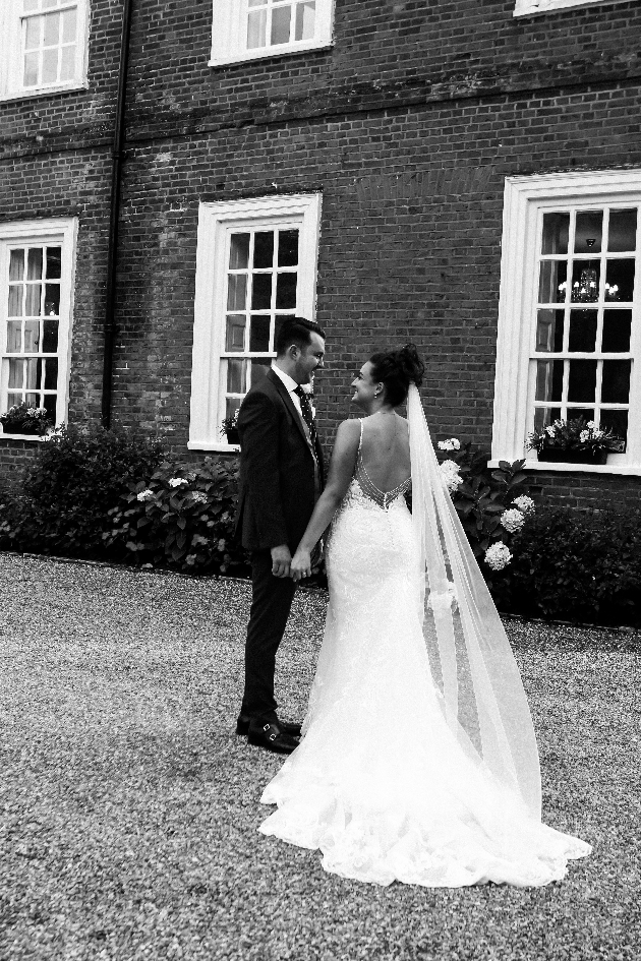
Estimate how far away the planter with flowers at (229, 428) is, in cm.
1029.7
